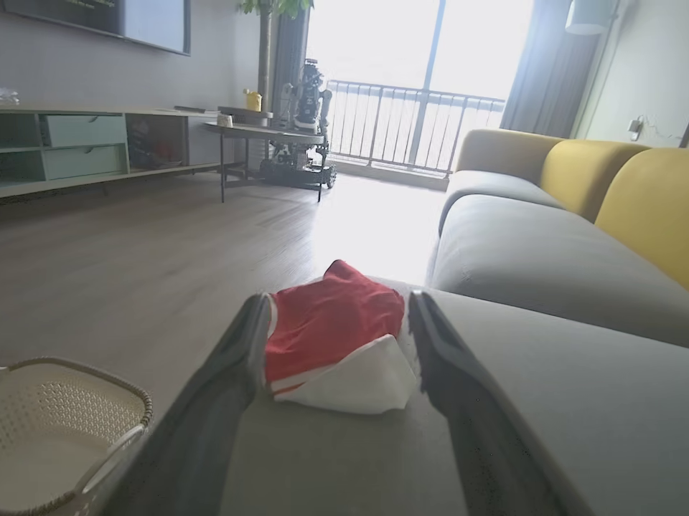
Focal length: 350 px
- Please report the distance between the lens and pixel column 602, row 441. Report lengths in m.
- 0.294 m
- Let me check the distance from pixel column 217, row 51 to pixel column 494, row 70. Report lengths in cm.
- 266.7 cm
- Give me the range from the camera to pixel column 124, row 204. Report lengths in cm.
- 204.5 cm
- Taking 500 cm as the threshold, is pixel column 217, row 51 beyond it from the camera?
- no
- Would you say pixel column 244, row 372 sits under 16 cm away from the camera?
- yes
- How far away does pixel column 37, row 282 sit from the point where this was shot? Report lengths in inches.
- 45.4 in
